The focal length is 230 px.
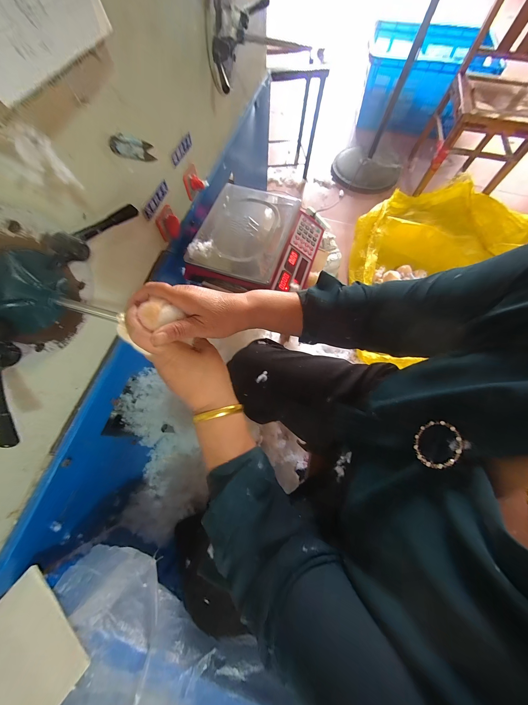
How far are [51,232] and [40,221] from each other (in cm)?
1.7

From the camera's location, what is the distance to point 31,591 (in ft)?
1.24

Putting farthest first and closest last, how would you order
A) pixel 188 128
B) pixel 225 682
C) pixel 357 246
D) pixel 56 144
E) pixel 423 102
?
pixel 423 102 > pixel 357 246 > pixel 188 128 > pixel 225 682 > pixel 56 144

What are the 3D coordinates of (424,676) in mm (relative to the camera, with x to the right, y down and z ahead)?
(86, 174, 126)

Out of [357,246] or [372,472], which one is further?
[357,246]

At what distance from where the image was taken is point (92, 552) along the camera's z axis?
430 mm

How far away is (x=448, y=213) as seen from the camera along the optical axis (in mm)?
1421

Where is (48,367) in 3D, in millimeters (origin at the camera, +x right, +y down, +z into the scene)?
(-337, 23, 365)

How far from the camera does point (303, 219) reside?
0.67 meters

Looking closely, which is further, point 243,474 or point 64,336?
point 64,336

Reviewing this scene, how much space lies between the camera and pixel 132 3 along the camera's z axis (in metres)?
0.36

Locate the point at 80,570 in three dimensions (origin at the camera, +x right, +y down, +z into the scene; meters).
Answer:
(-0.325, 0.386, 0.415)

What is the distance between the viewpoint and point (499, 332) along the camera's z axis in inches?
7.04

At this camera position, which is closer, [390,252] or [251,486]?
[251,486]

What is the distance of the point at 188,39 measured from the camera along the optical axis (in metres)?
0.47

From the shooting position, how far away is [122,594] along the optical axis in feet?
1.32

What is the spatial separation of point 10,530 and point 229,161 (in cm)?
168.4

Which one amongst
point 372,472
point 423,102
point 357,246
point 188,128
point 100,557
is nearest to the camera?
point 372,472

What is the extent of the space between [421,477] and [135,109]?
0.66 metres

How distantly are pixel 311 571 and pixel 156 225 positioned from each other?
0.64m

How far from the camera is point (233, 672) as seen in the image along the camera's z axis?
0.35m

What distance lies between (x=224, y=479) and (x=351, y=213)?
5.335ft
